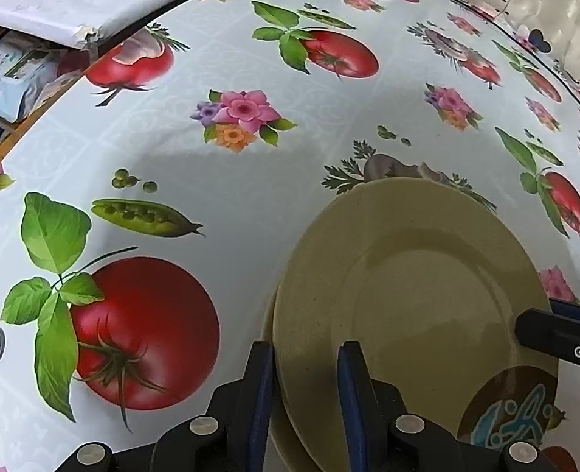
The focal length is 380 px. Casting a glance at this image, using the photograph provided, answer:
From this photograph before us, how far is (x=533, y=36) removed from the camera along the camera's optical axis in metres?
0.468

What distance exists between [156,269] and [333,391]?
92 mm

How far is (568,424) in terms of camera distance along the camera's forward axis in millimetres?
165

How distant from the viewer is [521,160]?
27.6 cm

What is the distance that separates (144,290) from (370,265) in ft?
0.319

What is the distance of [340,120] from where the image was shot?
0.764 feet

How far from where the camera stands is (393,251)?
15.7 cm

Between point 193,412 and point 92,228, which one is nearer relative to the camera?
point 193,412

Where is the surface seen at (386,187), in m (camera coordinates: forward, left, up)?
(0.161, -0.042, 0.022)

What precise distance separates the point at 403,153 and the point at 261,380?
0.186 meters

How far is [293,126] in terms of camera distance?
8.65 inches

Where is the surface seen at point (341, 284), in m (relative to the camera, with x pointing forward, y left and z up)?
(0.142, -0.020, -0.018)

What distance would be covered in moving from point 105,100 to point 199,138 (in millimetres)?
69

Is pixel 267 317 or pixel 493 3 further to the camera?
pixel 493 3

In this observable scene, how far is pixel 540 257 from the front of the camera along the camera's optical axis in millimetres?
223

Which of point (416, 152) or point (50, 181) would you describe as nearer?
point (50, 181)

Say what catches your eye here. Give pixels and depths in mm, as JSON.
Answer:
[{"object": "table", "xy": [196, 154], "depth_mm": 193}, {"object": "top plate", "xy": [417, 295], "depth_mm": 154}]

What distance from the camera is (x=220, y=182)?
18.9 centimetres
